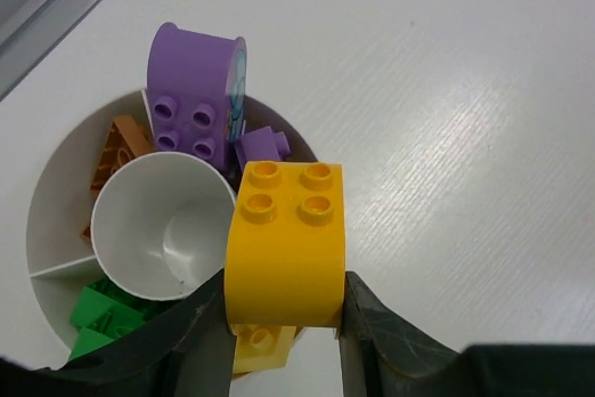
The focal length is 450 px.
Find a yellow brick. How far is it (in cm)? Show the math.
Pixel: (286, 242)
Edges: (228, 242), (344, 246)
Size in the image = √((344 - 228)² + (246 - 242)²) = 116 px
Real size ≈ 3.2 cm
Depth = focal length × real size / size in the image = 450 × 3.2 / 116 = 12.4 cm
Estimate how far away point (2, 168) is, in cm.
30.5
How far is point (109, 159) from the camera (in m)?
0.23
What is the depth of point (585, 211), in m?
0.30
